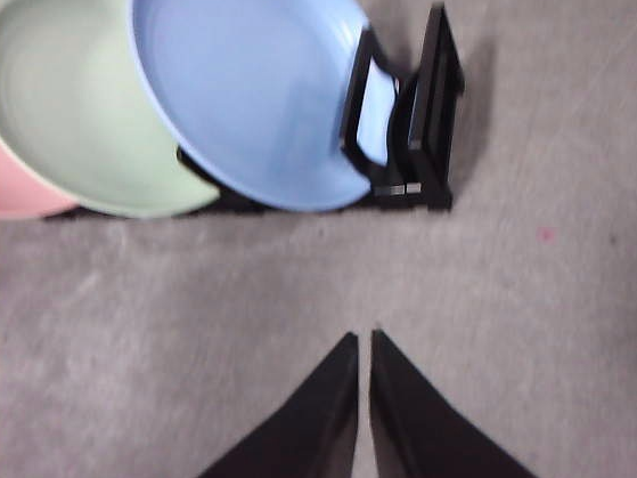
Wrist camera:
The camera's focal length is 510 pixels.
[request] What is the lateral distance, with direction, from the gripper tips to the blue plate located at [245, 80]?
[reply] left by 7.8 centimetres
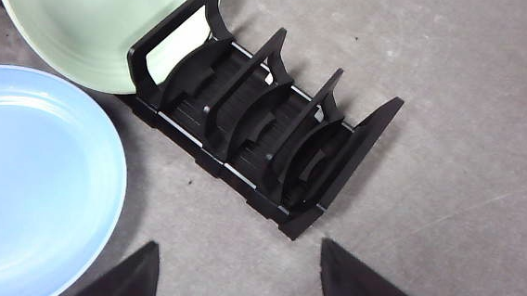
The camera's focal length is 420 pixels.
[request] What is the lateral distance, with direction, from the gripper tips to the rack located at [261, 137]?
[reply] right by 1.9 centimetres
